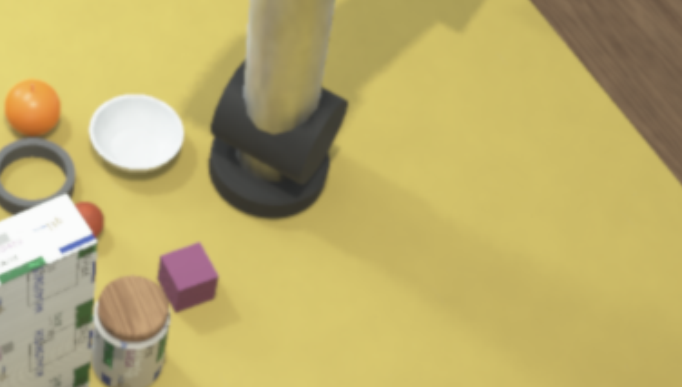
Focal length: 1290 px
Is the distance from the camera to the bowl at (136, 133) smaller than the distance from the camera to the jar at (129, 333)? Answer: no
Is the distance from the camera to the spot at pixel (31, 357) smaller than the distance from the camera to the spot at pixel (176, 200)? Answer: yes
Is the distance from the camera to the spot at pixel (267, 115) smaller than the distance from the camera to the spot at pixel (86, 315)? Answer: no
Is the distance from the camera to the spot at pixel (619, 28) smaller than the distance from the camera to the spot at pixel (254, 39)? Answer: no
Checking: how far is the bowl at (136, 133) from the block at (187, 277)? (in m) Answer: 0.23 m
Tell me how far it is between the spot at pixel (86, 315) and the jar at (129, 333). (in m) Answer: 0.10 m
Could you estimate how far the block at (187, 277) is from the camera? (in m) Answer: 1.33 m
